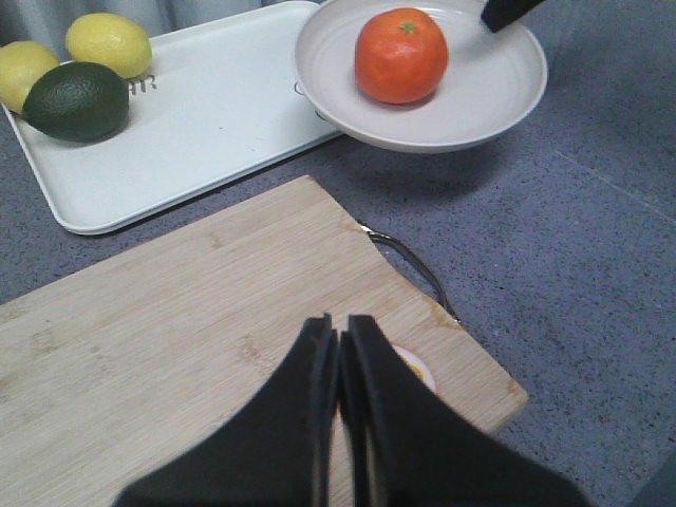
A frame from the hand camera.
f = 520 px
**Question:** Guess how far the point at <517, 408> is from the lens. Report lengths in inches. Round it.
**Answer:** 12 inches

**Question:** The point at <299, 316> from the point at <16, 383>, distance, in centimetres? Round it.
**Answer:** 17 centimetres

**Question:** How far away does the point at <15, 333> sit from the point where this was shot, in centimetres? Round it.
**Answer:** 32 centimetres

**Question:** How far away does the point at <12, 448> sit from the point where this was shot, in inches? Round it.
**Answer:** 11 inches

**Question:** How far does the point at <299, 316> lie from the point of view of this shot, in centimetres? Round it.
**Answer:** 34 centimetres

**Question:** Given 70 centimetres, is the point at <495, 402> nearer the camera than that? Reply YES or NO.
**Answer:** YES

